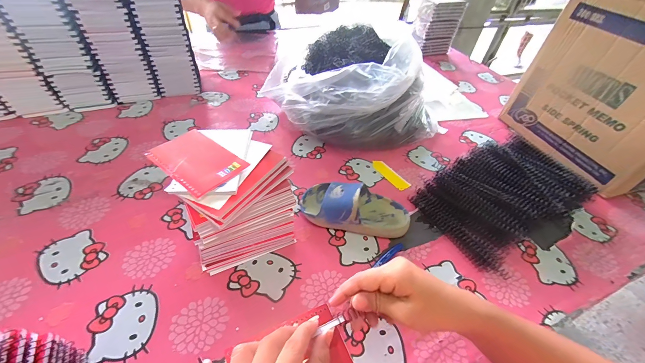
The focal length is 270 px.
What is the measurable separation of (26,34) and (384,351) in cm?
81.8

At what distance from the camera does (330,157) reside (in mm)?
577

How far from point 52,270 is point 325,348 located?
0.391 m

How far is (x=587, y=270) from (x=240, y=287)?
0.524 meters

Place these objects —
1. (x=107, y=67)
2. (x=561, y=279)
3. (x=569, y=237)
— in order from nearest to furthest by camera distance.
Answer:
(x=561, y=279)
(x=569, y=237)
(x=107, y=67)

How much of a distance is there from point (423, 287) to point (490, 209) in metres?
0.262

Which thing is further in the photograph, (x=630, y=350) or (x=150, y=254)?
(x=630, y=350)

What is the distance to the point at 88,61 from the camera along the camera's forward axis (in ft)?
1.855

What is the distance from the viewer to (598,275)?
416mm

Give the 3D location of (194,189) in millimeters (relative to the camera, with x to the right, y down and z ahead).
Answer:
(-154, 9, 329)

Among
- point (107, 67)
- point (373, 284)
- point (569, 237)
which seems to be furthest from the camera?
point (107, 67)

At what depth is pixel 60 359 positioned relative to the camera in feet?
0.840

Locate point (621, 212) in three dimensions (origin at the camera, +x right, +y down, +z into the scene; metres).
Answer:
(0.565, 0.058, 0.514)

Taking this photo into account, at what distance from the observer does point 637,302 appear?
127.8 centimetres

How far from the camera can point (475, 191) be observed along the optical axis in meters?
0.466

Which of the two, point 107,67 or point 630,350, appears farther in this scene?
point 630,350

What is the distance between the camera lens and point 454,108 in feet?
2.696

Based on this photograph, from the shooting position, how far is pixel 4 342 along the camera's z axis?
0.213 meters

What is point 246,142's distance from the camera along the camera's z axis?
1.322 feet

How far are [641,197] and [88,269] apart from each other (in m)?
0.985

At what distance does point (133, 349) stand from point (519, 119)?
34.17 inches

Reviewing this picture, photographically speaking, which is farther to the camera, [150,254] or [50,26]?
[50,26]

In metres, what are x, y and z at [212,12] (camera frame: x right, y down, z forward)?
(-0.341, -0.526, 0.849)
